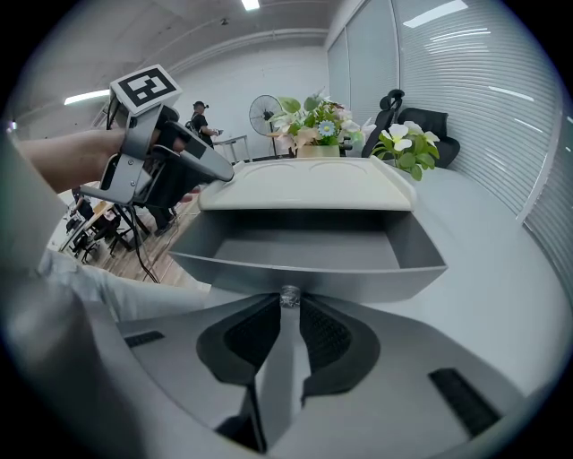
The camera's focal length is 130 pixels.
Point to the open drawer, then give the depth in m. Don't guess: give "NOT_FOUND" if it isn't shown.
304,262, 0.150 m
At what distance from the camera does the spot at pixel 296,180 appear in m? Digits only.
0.166
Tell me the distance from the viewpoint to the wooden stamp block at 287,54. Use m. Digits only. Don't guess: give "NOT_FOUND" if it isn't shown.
NOT_FOUND
